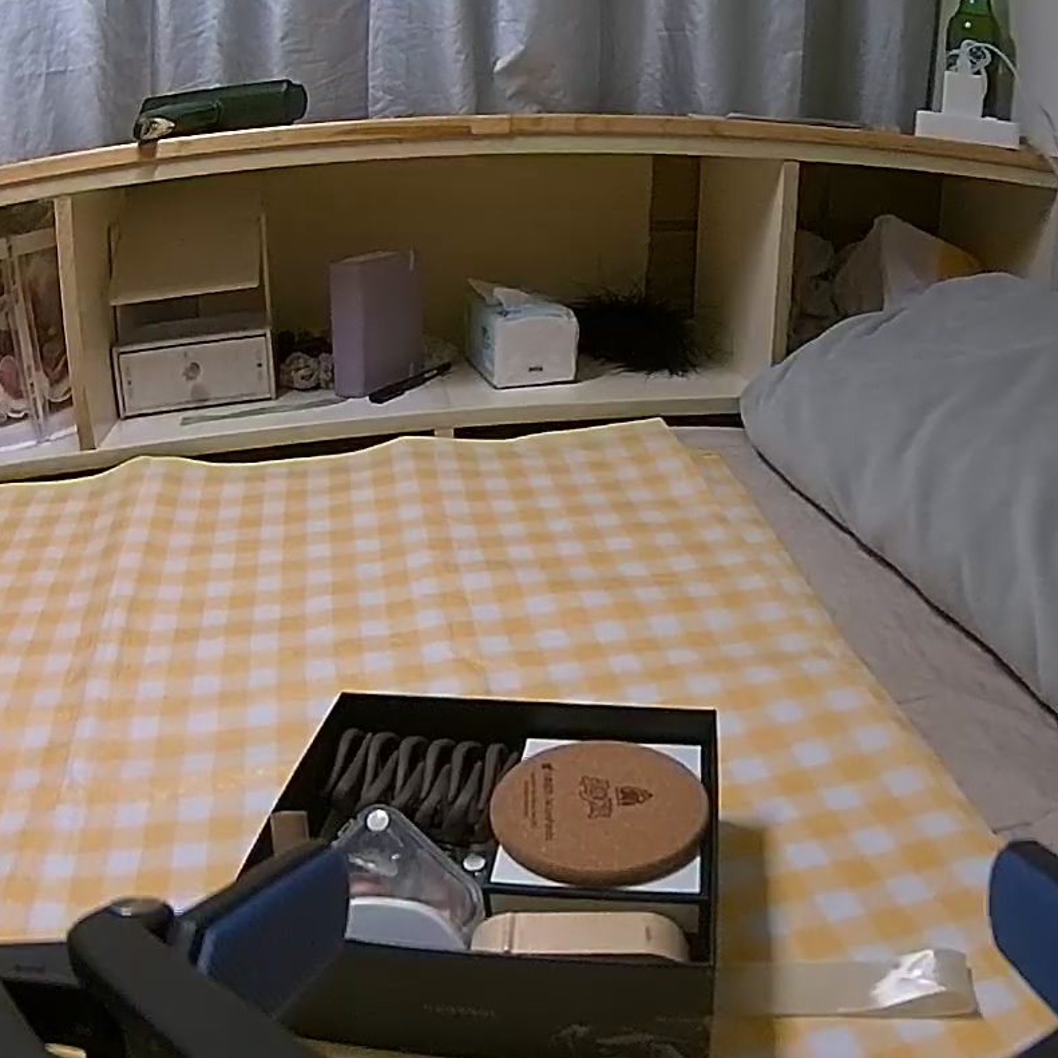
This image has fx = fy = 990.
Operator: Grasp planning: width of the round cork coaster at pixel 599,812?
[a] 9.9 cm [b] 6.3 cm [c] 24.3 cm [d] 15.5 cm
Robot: a
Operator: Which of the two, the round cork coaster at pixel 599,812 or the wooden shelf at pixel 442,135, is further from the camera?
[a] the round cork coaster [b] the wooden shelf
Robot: b
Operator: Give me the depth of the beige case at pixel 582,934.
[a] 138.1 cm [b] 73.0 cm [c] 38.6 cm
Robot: c
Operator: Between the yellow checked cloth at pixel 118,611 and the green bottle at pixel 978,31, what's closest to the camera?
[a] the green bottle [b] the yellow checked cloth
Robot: b
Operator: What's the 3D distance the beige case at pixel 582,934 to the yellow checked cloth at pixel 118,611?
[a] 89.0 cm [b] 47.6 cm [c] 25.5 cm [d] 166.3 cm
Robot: b
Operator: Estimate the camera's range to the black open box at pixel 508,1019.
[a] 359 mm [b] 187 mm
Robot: a
